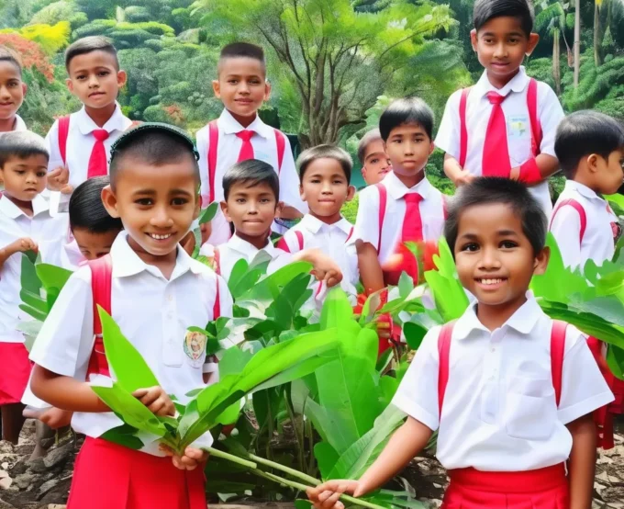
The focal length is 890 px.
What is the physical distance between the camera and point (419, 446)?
1.87 meters

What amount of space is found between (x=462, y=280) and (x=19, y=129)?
3332 mm

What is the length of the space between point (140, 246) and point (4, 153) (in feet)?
6.73

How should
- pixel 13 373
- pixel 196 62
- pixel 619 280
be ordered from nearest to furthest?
pixel 619 280 < pixel 13 373 < pixel 196 62

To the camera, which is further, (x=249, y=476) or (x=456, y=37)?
(x=456, y=37)

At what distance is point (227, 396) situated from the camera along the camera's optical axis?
5.97 feet

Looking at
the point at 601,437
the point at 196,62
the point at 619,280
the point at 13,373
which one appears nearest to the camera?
the point at 619,280

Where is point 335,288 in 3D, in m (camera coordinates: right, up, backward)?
(0.06, -0.09, -2.43)

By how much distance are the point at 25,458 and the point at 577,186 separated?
8.06 feet

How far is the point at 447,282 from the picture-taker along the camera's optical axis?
7.77 feet

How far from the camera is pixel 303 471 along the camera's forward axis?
103 inches

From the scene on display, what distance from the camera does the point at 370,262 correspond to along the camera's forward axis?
368cm

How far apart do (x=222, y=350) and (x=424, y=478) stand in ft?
4.40

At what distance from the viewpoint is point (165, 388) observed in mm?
2016

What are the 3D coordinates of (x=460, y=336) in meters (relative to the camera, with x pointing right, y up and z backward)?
(0.30, -0.17, -1.82)

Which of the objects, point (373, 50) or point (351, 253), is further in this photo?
point (373, 50)

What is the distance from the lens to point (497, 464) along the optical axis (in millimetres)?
1790

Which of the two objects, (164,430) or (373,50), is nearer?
(164,430)

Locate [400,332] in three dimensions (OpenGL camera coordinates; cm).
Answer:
(27, -24, -274)

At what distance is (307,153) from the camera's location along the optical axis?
13.5ft

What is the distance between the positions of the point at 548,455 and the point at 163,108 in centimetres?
2780

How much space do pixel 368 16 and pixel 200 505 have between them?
2370 centimetres

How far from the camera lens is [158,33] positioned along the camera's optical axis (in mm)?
34562
